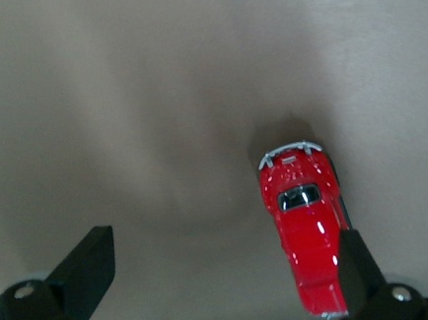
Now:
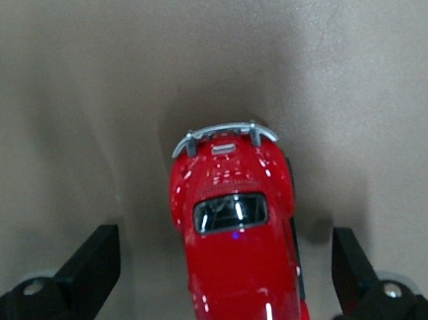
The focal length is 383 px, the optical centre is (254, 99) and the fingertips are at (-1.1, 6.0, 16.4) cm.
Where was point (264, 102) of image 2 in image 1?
[313, 123]
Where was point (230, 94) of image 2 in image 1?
[290, 121]
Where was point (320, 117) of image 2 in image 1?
[351, 127]
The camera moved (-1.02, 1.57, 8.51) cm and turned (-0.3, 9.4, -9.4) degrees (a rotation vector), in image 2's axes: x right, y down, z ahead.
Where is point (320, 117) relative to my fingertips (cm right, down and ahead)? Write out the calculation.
Same point in image 1: (351, 127)
Lens distortion: small
Without the rotation = (351, 127) rotated by (0.3, -9.4, 9.4) degrees = (281, 134)
Disparity in x = 281 - 320 = -39 px
Pixels from centre = 281 - 254 = 27 px
Depth = (focal length * move right - pixels from centre * move ahead) / disparity = (383 * (-1.02) - 27 * 8.51) / (-39) = (-390.66 - 229.77) / (-39) = -620.43 / (-39) = 15.9 cm
Right of the camera = (x - centre x) * depth / focal length = (320 - 254) * 15.9 / 383 = 2.7 cm
Down from the camera = (y - centre y) * depth / focal length = (117 - 99) * 15.9 / 383 = 0.7 cm
From the fingertips = (right, down, depth) - fingertips = (2.7, 0.7, 15.9) - (-1.1, 6.0, 16.4) = (3.8, -5.3, -0.5) cm
Would closing now pinch that exact spot? no
